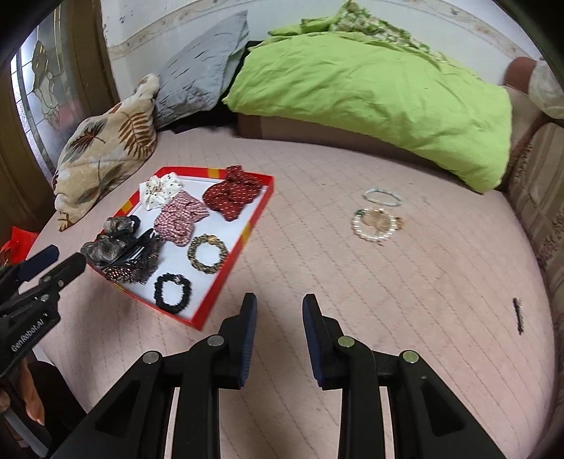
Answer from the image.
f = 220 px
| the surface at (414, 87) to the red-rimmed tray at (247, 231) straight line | 45 cm |
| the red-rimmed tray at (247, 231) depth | 29 cm |
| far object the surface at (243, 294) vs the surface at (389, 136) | the surface at (389, 136) |
